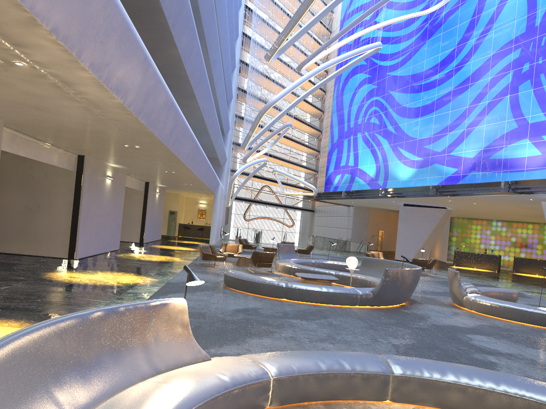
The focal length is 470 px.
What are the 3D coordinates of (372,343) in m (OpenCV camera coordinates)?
(1.62, 2.00, 7.71)

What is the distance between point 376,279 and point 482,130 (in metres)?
15.3

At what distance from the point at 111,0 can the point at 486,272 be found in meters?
29.4

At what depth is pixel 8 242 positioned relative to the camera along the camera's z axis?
604 inches

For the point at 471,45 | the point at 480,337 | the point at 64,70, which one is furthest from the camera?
the point at 471,45

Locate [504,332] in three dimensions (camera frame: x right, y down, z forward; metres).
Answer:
(4.77, 2.31, 9.75)

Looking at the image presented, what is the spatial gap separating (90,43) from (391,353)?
5875mm

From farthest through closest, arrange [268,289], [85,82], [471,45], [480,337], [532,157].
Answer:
[471,45]
[532,157]
[268,289]
[480,337]
[85,82]

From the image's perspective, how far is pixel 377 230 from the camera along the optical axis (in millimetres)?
48571

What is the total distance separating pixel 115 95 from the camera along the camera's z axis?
6.99m

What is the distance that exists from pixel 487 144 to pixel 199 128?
1558 centimetres

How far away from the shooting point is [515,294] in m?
14.8

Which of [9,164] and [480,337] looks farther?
[9,164]

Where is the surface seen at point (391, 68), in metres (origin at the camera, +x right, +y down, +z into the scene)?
(8.49, -10.95, 33.97)

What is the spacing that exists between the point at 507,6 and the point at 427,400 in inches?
1014

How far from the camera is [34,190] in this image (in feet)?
50.5

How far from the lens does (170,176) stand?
69.4 ft

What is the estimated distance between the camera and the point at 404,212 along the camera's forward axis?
3417cm

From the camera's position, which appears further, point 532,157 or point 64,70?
point 532,157

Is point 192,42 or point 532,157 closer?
point 192,42

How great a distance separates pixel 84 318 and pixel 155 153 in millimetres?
10262

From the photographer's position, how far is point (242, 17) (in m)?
41.6

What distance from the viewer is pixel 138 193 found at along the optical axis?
26.3 metres
